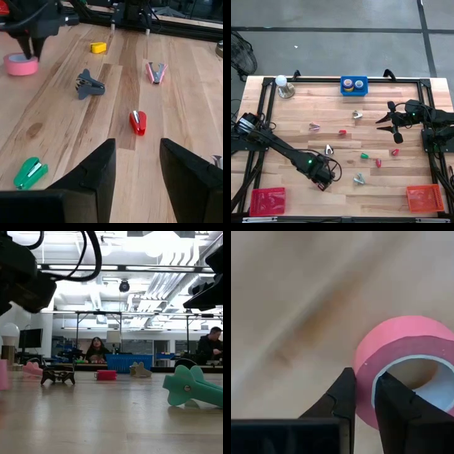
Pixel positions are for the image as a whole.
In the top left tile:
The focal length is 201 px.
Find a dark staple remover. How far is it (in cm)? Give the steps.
Pixel: (88, 84)
Opposite edges: (85, 68), (92, 94)
Span in the image = √((92 - 85)² + (94 - 68)²) = 27 px
Actual span ≈ 5.1 cm
Depth = focal length × actual span / span in the image = 201 × 5.1 / 27 = 38.0 cm
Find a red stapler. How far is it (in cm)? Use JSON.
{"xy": [138, 121], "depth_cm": 31.4}
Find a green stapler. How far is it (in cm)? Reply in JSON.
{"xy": [30, 172], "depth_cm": 23.3}
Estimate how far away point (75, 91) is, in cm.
37.5
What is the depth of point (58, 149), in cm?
27.8
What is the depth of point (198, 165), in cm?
7.3
